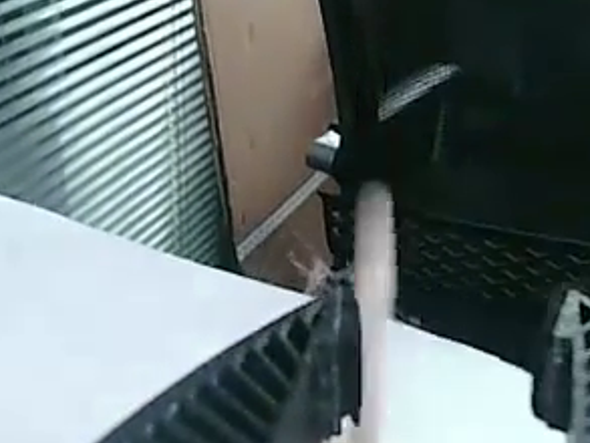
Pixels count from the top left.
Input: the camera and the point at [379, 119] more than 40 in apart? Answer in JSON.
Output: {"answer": false}
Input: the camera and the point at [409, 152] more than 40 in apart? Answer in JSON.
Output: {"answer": false}
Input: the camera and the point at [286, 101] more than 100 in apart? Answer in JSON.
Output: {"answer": false}
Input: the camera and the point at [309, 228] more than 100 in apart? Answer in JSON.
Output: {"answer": false}
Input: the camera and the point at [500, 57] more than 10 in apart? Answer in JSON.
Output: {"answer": true}
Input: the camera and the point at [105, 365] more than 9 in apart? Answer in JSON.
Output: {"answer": true}
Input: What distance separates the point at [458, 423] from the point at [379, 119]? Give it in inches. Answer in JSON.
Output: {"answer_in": 14.3}
